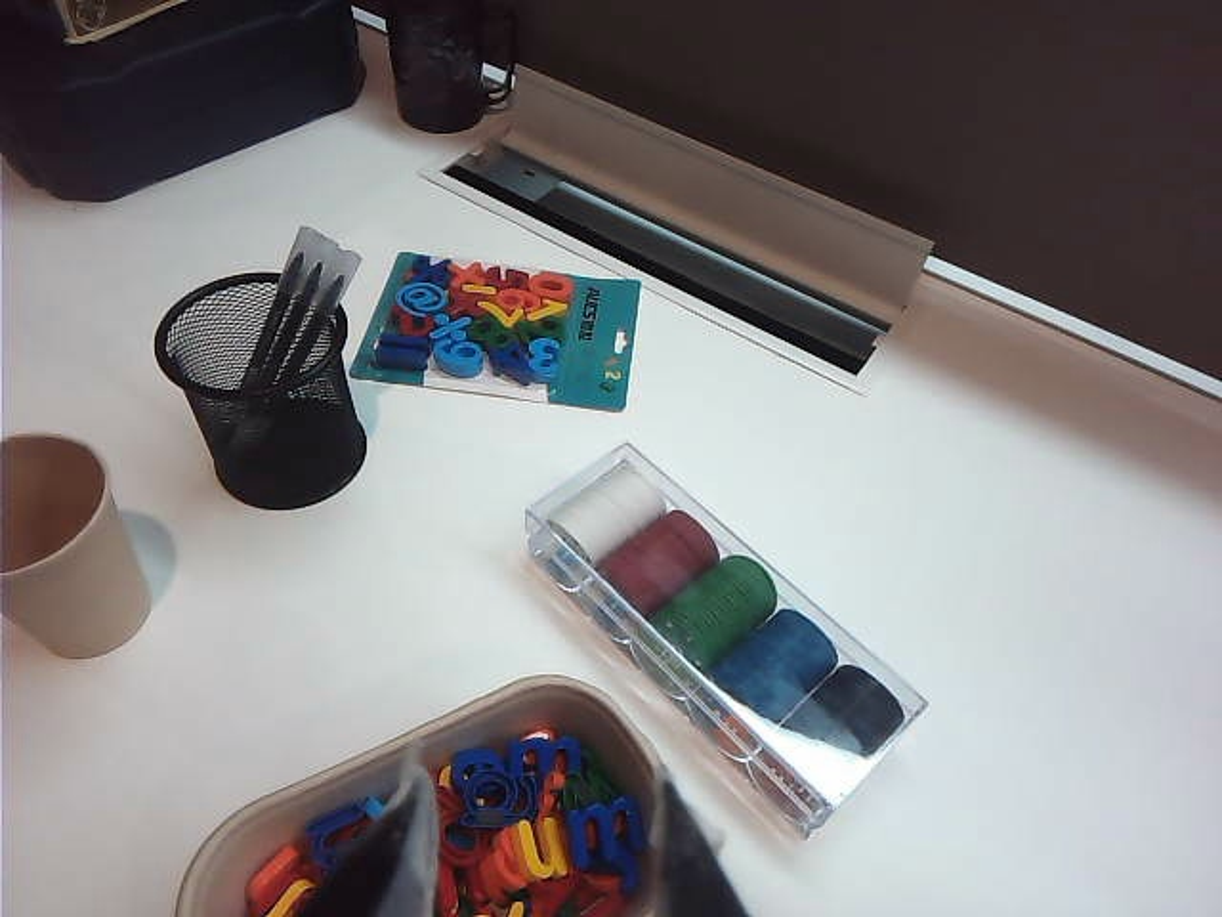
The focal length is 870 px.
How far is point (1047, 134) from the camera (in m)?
0.553
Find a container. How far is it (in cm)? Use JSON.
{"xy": [268, 398], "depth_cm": 42.0}
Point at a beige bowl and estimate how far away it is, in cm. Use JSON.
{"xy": [230, 853], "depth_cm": 33.7}
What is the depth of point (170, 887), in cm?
36.5
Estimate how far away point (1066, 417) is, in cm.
59.2
